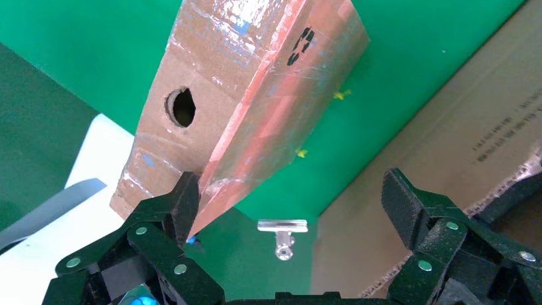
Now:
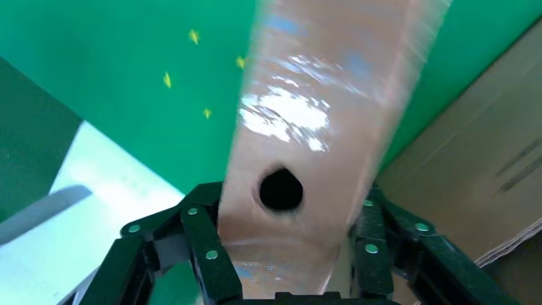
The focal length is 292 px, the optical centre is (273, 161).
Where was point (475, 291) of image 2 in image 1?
on the gripper
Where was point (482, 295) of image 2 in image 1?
on the gripper
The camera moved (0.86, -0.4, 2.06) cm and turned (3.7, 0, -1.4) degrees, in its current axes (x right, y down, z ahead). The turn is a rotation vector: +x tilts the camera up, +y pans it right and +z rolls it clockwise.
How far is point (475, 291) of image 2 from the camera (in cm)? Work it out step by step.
In image 1: it moves with the camera, so can't triangulate
Estimated depth ≈ 7.6 cm
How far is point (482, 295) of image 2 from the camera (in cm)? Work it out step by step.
In image 1: it moves with the camera, so can't triangulate
Estimated depth ≈ 7.5 cm
